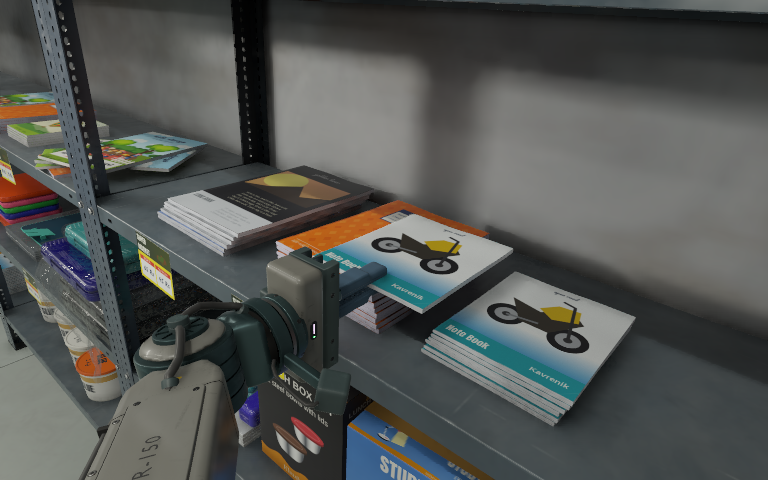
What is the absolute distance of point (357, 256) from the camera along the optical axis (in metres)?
0.559

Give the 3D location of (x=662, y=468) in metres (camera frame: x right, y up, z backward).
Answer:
(0.238, -0.195, -0.419)

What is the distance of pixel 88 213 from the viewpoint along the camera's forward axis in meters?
0.911

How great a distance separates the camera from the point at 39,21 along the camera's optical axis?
0.790 metres

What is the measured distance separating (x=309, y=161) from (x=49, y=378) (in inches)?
57.42

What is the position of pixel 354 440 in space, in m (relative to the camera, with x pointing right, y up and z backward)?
(-0.039, -0.268, -0.655)

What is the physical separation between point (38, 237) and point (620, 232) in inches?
63.36

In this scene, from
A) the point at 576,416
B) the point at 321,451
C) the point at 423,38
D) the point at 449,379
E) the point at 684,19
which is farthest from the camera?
the point at 423,38

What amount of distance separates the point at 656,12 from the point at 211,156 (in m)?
0.961

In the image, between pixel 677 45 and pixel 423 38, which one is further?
pixel 423 38

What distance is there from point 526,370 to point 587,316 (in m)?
0.139

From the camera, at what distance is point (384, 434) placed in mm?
643

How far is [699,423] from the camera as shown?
468mm

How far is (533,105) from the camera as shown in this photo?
71.3cm

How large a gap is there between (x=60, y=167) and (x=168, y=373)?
3.062ft

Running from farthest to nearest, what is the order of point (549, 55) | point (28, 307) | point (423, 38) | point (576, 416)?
point (28, 307)
point (423, 38)
point (549, 55)
point (576, 416)

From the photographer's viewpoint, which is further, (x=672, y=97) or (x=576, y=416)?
(x=672, y=97)

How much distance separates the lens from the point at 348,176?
39.49 inches

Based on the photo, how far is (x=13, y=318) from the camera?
1847 mm

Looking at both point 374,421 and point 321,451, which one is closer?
point 374,421

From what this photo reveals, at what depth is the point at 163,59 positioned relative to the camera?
132.8 centimetres

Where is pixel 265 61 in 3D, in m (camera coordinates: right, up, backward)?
(-0.257, 0.387, -1.062)

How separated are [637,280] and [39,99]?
5.784ft
